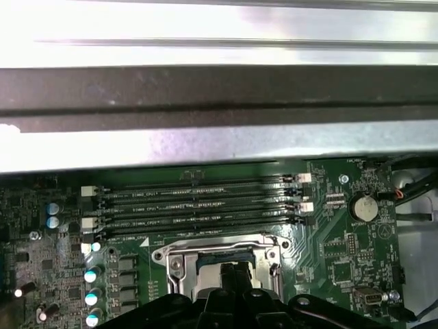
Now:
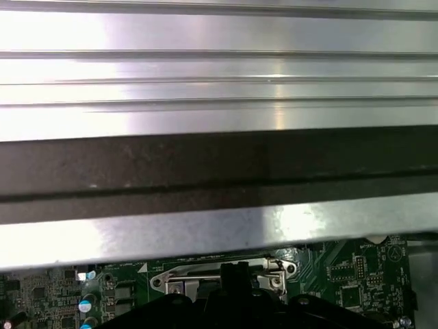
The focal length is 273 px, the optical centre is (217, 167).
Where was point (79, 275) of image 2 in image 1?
[84, 246]
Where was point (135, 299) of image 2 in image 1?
[137, 272]
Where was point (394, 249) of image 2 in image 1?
[384, 227]
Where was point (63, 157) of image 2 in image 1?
[88, 80]
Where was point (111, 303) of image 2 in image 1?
[115, 275]
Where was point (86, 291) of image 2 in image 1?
[91, 264]
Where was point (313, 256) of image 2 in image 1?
[306, 232]
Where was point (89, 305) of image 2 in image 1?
[94, 275]
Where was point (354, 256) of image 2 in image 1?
[346, 233]
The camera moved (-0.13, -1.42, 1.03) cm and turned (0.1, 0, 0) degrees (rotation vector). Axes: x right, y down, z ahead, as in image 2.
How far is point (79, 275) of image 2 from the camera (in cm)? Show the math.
Same point in image 1: (84, 246)
Lens distortion: small
Corrected for the turn = (84, 246) rotated by (-0.1, 0, 0) degrees = (84, 247)
Shift in y = 247 - 275 = -28 px
Pixels from centre = 247 - 167 = 80 px
Depth = (focal length * move down - pixels from centre * move ahead) / shift = (273 * (-1.42) - 80 * 1.03) / (-28) = (-387.66 - 82.4) / (-28) = -470.06 / (-28) = 16.8 cm
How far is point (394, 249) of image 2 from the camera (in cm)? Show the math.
Same point in image 1: (384, 227)
Lens distortion: small
Corrected for the turn = (384, 227) rotated by (-0.1, 0, 0) degrees = (384, 227)
Shift in y = 227 - 249 = -22 px
Pixels from centre = 227 - 167 = 60 px
Depth = (focal length * move down - pixels from centre * move ahead) / shift = (273 * (-1.42) - 60 * 1.03) / (-22) = (-387.66 - 61.8) / (-22) = -449.46 / (-22) = 20.4 cm
